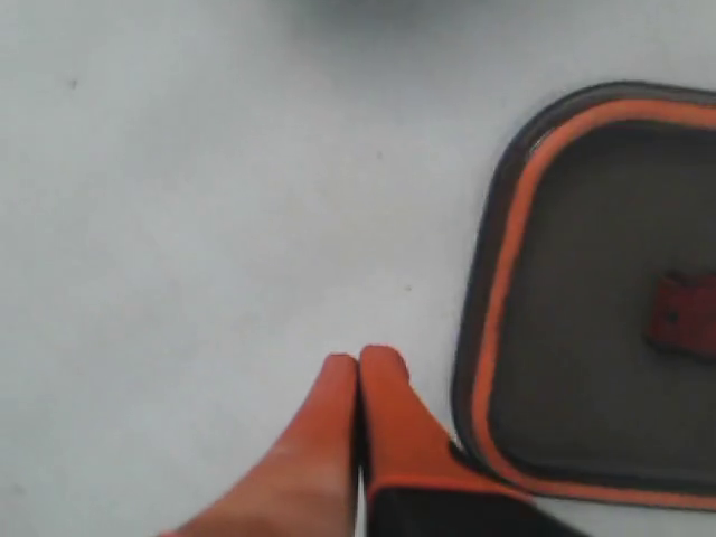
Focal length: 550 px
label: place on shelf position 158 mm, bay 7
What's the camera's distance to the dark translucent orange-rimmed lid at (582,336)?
21.4 cm
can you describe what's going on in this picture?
a gripper with two orange-red fingers, close together, reaches in from the bottom over a pale, slightly speckled surface. on the right there's a dark, rounded-corner lid or tray with an orange rim, partly cut off by the edge of the photo. a small dark red piece shows on it, and there's a blurry shadow at the top.
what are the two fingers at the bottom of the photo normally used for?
they're normally used for gripping and picking things up.
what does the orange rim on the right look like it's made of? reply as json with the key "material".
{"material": "rubber or plastic"}
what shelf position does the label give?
the label gives a shelf position of 158 mm.
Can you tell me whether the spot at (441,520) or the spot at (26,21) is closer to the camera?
the spot at (441,520)
